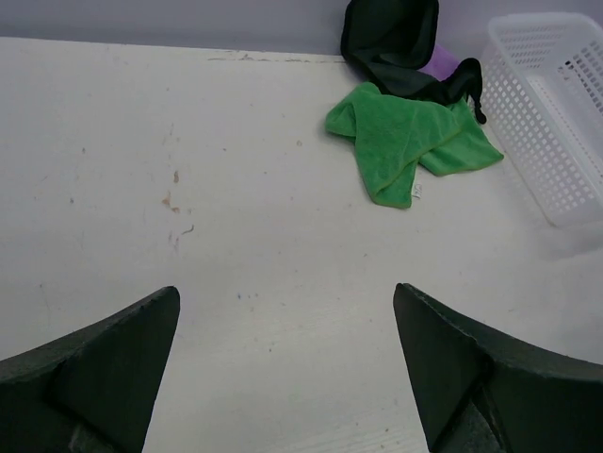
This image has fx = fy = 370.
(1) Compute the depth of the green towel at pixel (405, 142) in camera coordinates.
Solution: 48.7 centimeters.
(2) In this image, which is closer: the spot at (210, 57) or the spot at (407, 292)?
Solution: The spot at (407, 292).
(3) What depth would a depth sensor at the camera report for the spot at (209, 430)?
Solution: 33.0 centimeters.
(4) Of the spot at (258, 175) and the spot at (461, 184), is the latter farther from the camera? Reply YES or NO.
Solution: YES.
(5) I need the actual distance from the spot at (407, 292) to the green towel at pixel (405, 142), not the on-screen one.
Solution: 39.0 centimeters.
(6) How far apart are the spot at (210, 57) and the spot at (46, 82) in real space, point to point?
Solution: 19.8 centimeters.
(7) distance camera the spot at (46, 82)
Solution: 41.9 centimeters.
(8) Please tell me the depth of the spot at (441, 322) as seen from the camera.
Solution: 10.2 centimeters.
